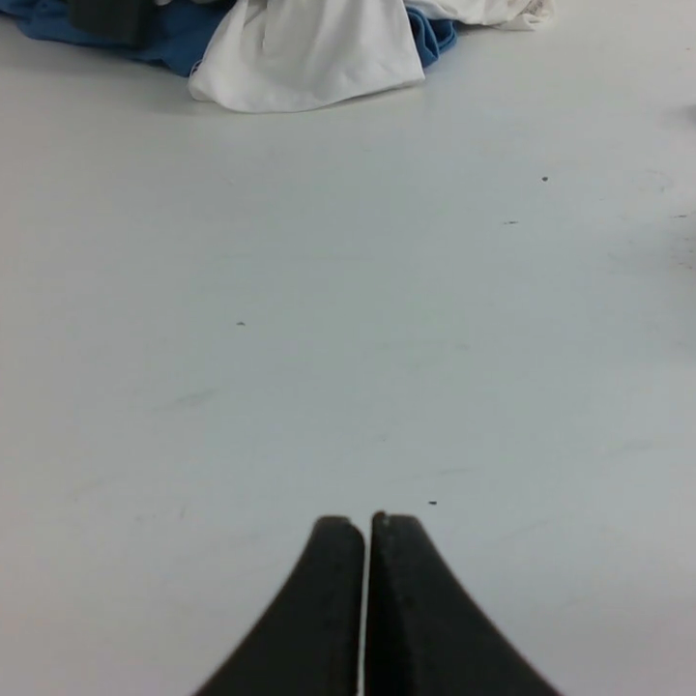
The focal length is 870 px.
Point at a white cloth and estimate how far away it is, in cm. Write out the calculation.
Pixel: (303, 54)
Edges: (204, 56), (418, 56)
Apparent size = 418 - 204 = 214 px
Actual size ~ 13.3 cm
Distance from the camera = focal length * actual size / apparent size = 870 * 13.3 / 214 = 54.1 cm
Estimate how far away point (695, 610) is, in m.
0.255
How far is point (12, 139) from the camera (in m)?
0.527
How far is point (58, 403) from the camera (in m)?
0.338
